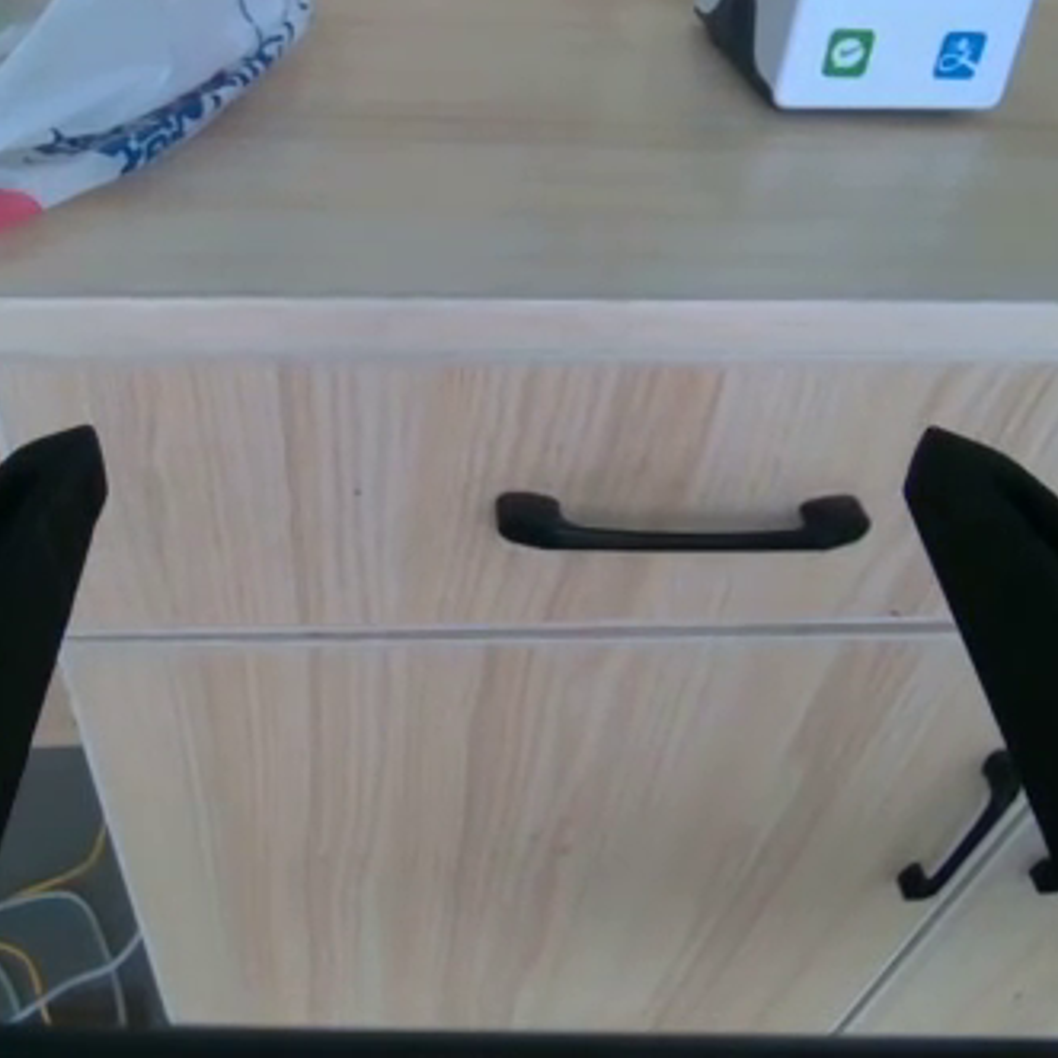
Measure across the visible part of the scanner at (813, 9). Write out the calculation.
True size: about 13.4 cm
Edge pixels: (695, 9), (1030, 9)
Size in the image = 1030 - 695 = 335 px
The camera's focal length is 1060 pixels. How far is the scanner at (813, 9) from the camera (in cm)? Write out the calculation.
Depth = focal length * true size / size in the image = 1060 * 13.4 / 335 = 42.4 cm
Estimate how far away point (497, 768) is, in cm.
48.1
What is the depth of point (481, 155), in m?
0.376
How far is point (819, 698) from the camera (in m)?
0.458
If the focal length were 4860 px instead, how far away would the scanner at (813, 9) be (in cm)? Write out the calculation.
Depth = focal length * true size / size in the image = 4860 * 13.4 / 335 = 194.4 cm
